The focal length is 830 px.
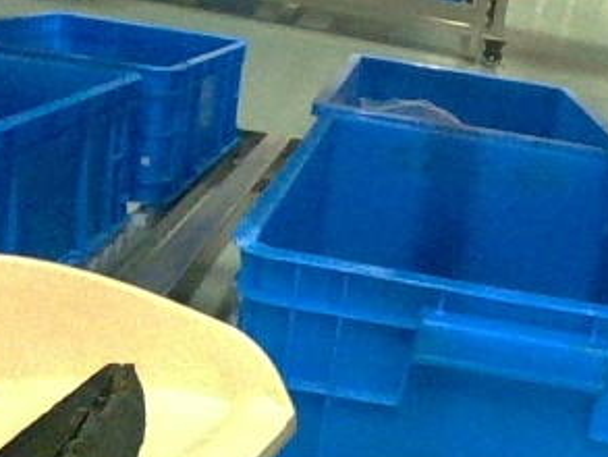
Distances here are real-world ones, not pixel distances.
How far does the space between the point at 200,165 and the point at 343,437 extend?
0.66 metres

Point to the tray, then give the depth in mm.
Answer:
[57,364], 352 mm

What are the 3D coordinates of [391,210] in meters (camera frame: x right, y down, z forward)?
(0.094, -0.019, 0.880)

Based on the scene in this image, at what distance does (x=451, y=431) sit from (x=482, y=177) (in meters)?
0.44

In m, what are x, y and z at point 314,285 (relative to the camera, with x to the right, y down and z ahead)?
(0.006, 0.030, 0.442)

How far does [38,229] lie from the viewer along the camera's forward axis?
2.361 feet

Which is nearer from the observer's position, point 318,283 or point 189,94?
point 318,283

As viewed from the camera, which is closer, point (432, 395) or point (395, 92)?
point (432, 395)

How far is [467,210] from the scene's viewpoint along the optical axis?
0.87 m

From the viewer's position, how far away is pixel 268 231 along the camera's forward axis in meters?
0.51

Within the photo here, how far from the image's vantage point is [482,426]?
0.46 m

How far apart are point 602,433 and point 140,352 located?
0.26 meters

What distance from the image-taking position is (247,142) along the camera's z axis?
1261mm

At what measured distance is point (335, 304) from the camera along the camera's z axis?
17.49 inches

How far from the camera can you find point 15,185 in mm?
651

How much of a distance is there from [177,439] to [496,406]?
0.666 feet

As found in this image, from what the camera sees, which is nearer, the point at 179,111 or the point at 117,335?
the point at 117,335

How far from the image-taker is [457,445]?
0.47 meters
